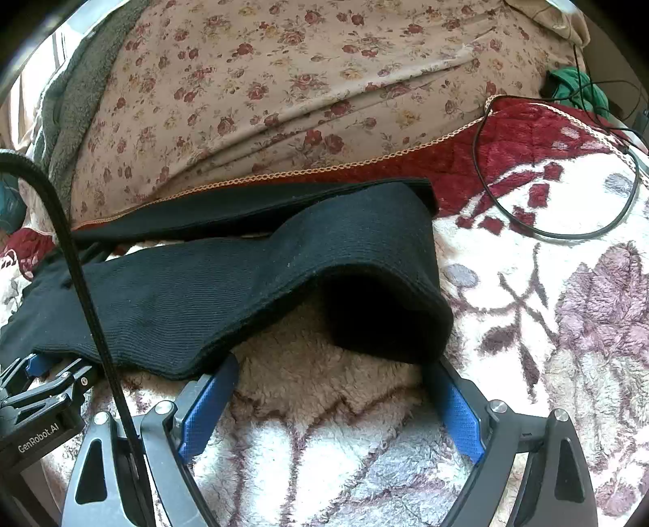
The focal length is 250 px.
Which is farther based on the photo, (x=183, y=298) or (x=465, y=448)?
(x=183, y=298)

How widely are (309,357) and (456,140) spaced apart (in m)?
0.282

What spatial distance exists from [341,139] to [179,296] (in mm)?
251

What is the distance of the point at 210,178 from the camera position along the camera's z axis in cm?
29.0

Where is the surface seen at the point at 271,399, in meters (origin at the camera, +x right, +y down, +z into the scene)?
(-0.024, 0.050, 0.100)

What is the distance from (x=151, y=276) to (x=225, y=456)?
0.424ft

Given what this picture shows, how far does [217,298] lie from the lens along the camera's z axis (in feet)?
0.396

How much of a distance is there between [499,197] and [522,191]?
1.00 inches

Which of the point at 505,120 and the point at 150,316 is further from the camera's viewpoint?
the point at 505,120

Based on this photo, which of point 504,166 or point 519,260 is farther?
point 504,166

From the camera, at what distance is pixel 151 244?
0.199m

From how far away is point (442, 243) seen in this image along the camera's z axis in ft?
0.569

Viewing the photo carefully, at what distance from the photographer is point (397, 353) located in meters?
0.108

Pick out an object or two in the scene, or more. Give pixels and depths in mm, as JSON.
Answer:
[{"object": "black pants", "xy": [227, 284], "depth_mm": 130}]

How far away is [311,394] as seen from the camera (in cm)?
10.1

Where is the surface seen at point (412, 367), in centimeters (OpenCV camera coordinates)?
(3.9, 3.7, 10.4)

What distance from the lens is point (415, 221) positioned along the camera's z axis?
110 millimetres

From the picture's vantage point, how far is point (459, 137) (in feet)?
0.733
